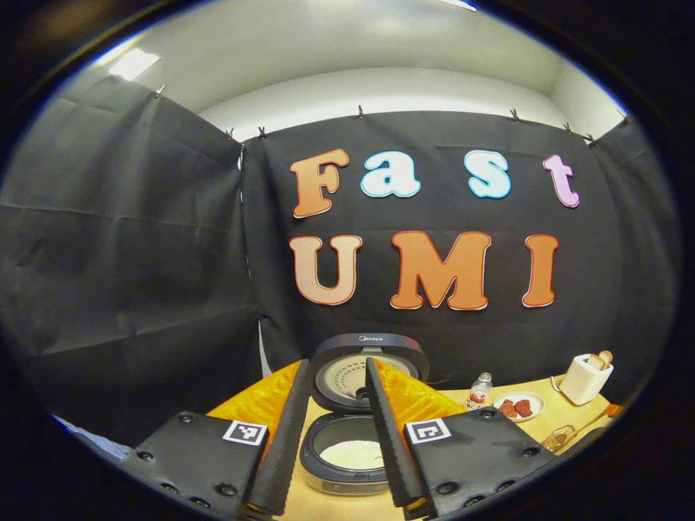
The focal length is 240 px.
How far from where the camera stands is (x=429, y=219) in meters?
0.816

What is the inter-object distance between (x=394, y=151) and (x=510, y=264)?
0.690m

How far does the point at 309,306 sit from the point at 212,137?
1.071 metres

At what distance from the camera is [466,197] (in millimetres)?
775

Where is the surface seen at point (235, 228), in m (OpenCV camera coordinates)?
(-0.545, -0.181, 1.029)

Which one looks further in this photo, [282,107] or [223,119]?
[223,119]

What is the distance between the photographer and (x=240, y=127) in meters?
1.105

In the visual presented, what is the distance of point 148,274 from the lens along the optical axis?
544 millimetres

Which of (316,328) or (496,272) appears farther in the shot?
(316,328)

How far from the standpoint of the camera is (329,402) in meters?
0.415

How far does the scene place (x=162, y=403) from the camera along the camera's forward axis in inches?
17.45

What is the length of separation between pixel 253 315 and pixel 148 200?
76.3 cm

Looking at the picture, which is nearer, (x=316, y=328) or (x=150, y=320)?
(x=150, y=320)

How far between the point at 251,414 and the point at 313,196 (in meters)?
0.978

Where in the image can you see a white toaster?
(583, 378)

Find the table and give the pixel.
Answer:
[541,427]

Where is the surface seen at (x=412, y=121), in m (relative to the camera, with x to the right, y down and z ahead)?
(0.305, -0.710, 0.839)

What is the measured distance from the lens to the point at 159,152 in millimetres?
563

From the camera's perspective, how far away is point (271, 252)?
3.452 feet

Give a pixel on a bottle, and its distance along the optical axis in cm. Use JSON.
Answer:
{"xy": [481, 391], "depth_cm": 49.4}
